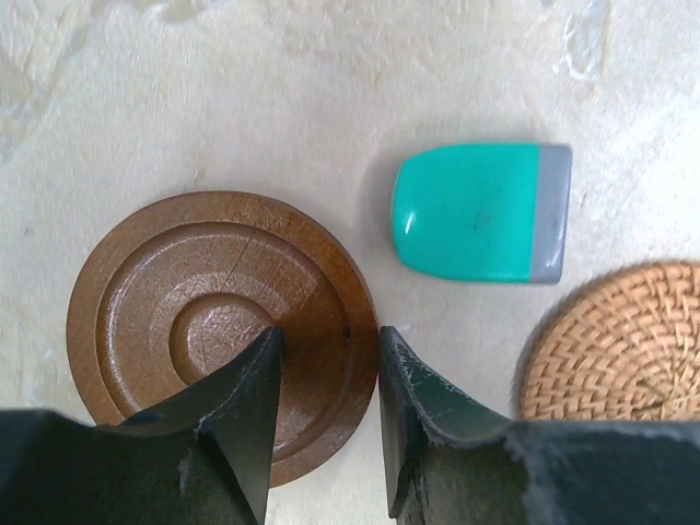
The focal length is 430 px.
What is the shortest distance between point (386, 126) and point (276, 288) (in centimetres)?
6.6

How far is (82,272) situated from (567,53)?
0.581 ft

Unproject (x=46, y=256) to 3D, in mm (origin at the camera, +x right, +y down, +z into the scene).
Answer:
(-112, -4, 152)

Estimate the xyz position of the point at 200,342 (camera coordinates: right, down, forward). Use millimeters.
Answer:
(-53, 26, 146)

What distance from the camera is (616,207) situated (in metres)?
0.15

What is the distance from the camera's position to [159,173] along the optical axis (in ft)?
0.48

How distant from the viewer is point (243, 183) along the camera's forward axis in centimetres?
14.7

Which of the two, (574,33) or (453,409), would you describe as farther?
(574,33)

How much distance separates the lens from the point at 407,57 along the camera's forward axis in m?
0.14

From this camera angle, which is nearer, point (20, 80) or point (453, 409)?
point (453, 409)

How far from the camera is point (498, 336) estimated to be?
0.16 meters

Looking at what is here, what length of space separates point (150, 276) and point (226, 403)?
7.6 cm

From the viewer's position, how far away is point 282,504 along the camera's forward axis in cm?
16.8

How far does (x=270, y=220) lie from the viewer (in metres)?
0.14

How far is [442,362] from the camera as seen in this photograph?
0.516 feet

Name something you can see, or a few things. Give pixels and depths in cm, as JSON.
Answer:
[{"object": "woven light coaster", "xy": [623, 345], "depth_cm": 15.2}, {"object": "teal block", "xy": [482, 213], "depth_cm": 12.9}, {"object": "dark brown ringed coaster", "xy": [185, 306], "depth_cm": 14.4}]

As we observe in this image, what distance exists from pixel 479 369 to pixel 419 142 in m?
0.09
